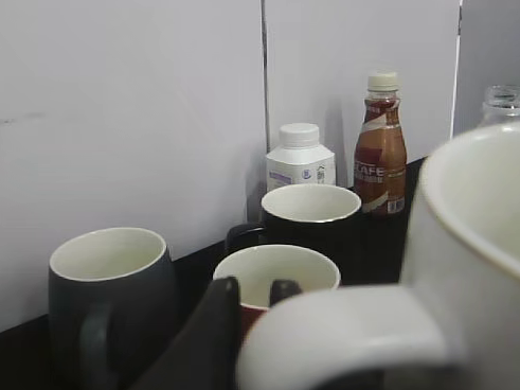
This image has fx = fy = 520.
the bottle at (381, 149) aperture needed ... 5.0 cm
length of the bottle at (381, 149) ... 15.6 cm
